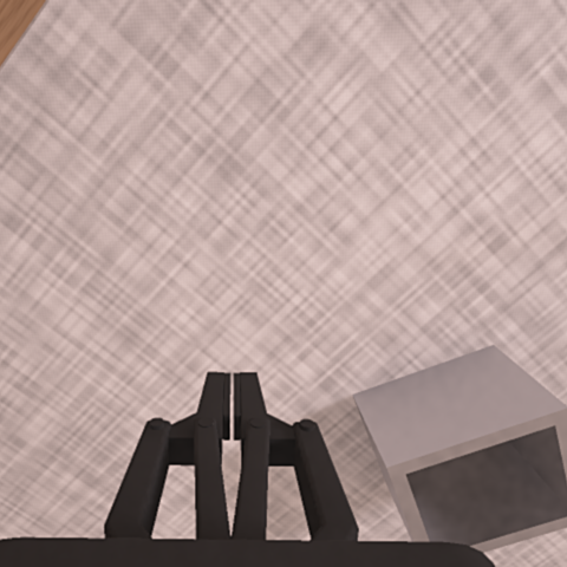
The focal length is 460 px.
(1) In the image from the wrist camera, what shift lines the gripper up on the bin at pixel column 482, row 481? Roughly is fine. Say it as you would aloud.
Solution: right: six inches, then down: five inches
(2) does the spot at pixel column 372, row 274 fall within 2.2 inches of gripper tips
Write 1 for yes and 0 for no.
Solution: 0
(3) up/down in my cam frame to face the spot at pixel column 347, row 189
Solution: up
(4) How do I get my jaws over to the spot at pixel column 139, row 187? Need all three directions. Roughly is fine. Say it as you would aloud.
Solution: left: two inches, then up: three inches, then forward: four inches
(5) Say whether the spot at pixel column 347, row 189 is left of the gripper. Write 1 for yes and 0 for no.
Solution: 0
